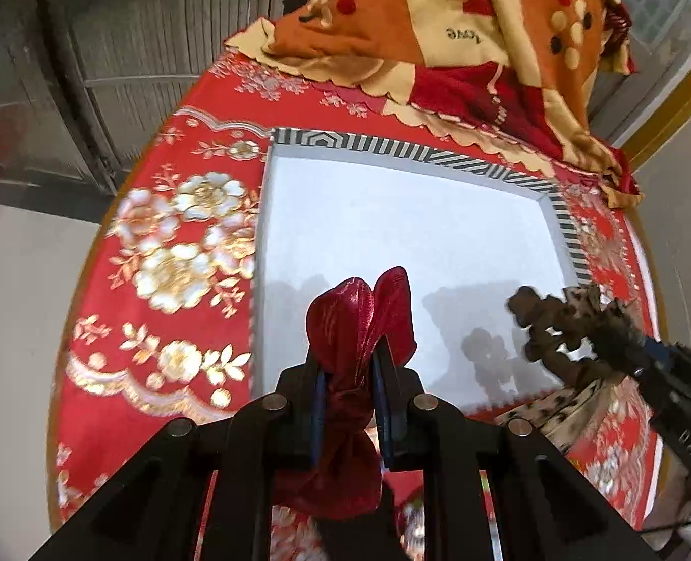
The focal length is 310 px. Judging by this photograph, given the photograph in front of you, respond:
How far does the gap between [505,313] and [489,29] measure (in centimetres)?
42.0

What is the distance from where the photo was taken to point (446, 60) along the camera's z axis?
34.7cm

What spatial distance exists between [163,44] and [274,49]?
47.5 cm

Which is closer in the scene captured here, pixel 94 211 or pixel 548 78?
pixel 548 78

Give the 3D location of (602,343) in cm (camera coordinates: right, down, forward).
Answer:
(15.1, 3.9, 13.4)

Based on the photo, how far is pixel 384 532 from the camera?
147 mm

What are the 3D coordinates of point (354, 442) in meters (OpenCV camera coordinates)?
(0.003, 0.061, 0.105)

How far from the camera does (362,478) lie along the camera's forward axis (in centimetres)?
10.0

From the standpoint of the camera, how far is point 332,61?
0.328m

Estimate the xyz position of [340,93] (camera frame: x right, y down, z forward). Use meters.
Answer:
(-0.006, -0.225, 0.325)

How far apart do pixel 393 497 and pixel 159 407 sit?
0.549 feet

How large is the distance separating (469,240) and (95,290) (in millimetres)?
324

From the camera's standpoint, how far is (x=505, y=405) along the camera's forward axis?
225 mm

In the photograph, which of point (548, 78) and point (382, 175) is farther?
point (548, 78)

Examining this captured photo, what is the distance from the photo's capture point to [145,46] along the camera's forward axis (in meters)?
0.484

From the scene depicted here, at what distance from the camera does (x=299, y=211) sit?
0.249m

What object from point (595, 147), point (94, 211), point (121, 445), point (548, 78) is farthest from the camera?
point (94, 211)

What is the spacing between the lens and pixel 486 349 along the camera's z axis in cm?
24.0

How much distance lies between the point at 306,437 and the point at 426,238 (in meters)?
0.226

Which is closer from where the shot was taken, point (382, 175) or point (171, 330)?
point (171, 330)

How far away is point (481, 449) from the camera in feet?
0.206

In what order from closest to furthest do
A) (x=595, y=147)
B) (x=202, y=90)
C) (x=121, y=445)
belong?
1. (x=121, y=445)
2. (x=202, y=90)
3. (x=595, y=147)

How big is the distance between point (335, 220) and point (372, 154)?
0.249 ft
